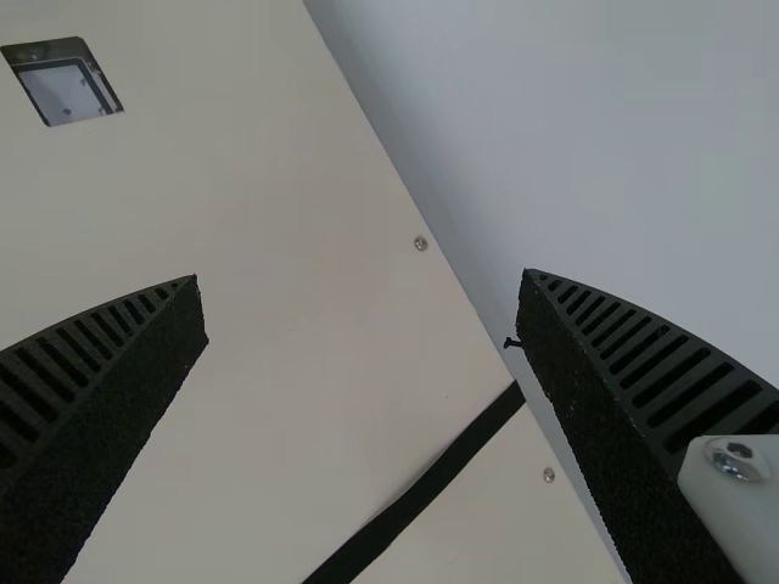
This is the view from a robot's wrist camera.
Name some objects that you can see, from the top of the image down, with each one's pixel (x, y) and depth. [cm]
- metal screw: [741, 450]; 6.0 cm
- black strap: [346, 563]; 34.7 cm

